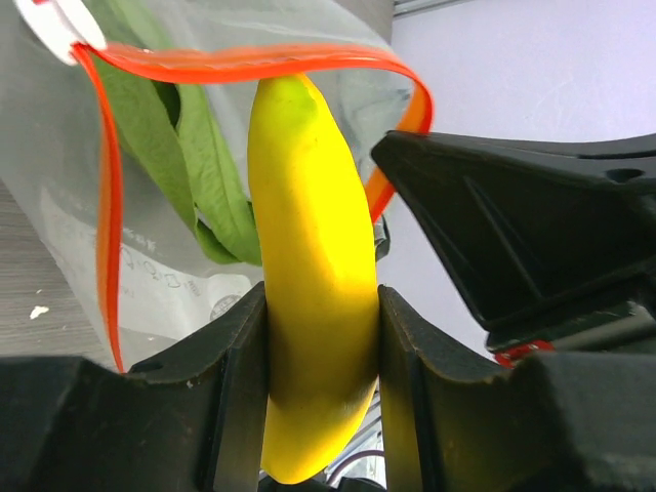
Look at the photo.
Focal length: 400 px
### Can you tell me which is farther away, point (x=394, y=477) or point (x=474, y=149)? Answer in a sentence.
Of the pair point (x=394, y=477) and point (x=474, y=149), the one farther out is point (x=474, y=149).

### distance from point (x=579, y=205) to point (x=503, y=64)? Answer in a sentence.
Between point (x=579, y=205) and point (x=503, y=64), the distance is 64.3 cm.

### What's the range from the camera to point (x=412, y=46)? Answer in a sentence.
Point (x=412, y=46) lies at roughly 74.1 cm from the camera.

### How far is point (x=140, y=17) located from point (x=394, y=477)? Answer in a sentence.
Taking depth into account, point (x=140, y=17) and point (x=394, y=477) are 30.0 cm apart.

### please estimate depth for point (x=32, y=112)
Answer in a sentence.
The camera sees point (x=32, y=112) at a depth of 24.0 cm.

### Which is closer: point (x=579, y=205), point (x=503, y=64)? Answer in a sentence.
Between point (x=503, y=64) and point (x=579, y=205), the nearer to the camera turns out to be point (x=579, y=205).

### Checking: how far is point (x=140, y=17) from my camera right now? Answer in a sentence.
From the lens, point (x=140, y=17) is about 26.3 cm away.

